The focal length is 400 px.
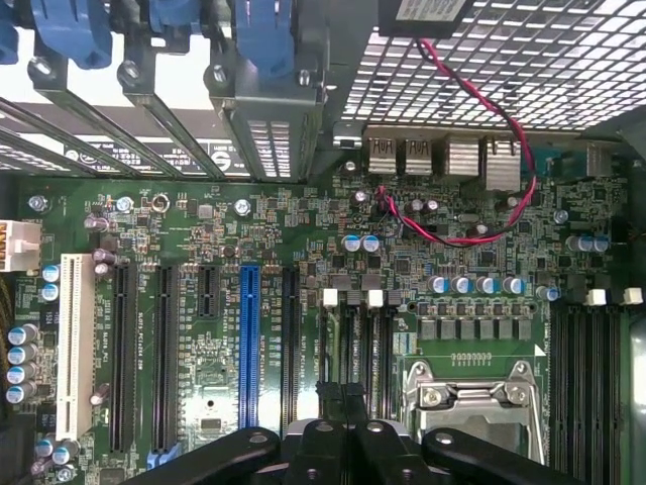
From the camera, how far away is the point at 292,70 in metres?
0.10

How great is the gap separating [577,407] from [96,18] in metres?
0.26

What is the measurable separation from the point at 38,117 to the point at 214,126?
0.168 ft

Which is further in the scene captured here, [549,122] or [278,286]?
[278,286]

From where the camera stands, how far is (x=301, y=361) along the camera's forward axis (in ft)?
0.67

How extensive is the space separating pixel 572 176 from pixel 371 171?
10.7 centimetres

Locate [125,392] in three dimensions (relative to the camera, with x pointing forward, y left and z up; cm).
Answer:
(19.6, 9.8, -7.2)

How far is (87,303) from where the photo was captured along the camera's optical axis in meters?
0.19

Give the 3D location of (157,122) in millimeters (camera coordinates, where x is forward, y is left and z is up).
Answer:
(119, 50, 38)

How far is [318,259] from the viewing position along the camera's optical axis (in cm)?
20.7

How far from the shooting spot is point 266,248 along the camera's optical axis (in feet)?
0.67

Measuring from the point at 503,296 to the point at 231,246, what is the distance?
14.7 centimetres

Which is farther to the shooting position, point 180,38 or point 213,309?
point 213,309

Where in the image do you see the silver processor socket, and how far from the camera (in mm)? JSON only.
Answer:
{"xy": [475, 400], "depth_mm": 204}

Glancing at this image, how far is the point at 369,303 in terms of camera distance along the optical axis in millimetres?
189

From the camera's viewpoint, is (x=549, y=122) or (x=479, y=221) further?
(x=479, y=221)

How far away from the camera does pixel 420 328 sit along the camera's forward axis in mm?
208

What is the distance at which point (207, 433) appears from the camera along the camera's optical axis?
0.657ft

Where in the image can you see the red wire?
(479, 241)
